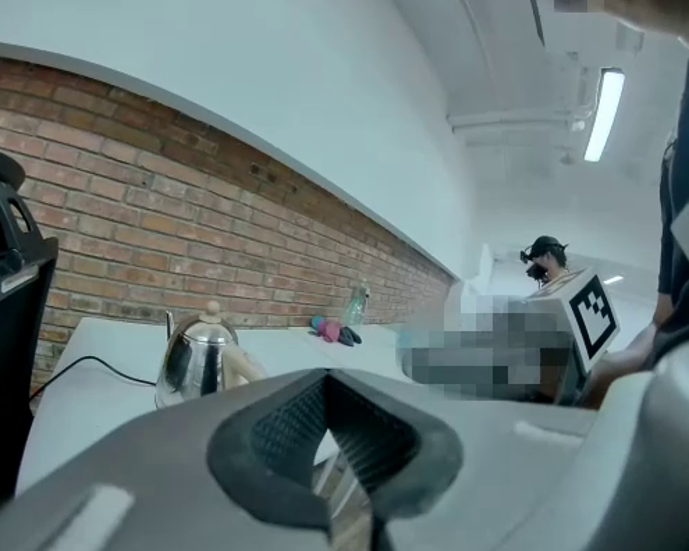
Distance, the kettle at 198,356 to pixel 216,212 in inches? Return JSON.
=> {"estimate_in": 21.9}
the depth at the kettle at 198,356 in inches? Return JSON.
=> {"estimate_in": 10.5}
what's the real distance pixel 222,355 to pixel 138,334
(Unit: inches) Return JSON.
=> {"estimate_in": 17.8}
